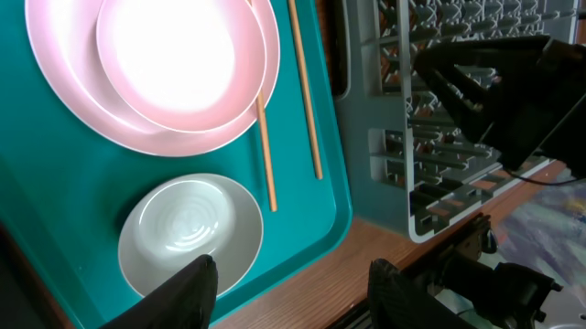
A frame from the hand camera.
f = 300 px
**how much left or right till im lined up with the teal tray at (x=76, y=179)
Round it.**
The horizontal offset in the image from the tool tip to the teal tray is 7 inches left.

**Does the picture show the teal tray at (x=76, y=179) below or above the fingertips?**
In the picture, the teal tray at (x=76, y=179) is above the fingertips.

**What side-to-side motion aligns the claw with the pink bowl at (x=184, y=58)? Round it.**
The lateral move that lines the hand up with the pink bowl at (x=184, y=58) is 4 inches left.

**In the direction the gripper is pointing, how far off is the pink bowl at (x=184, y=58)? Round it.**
Measured along the approach axis, the fingertips are short of the pink bowl at (x=184, y=58) by 8 inches.

